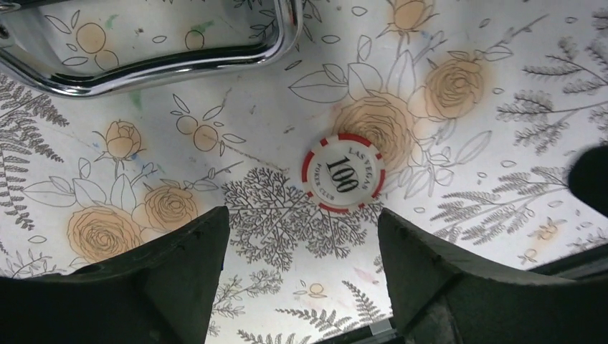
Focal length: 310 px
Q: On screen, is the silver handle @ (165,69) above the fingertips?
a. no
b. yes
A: b
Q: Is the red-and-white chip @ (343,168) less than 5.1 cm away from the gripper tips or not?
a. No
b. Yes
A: b
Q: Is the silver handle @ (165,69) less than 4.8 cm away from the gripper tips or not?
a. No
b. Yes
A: a
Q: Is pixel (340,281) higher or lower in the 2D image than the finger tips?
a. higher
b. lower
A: b
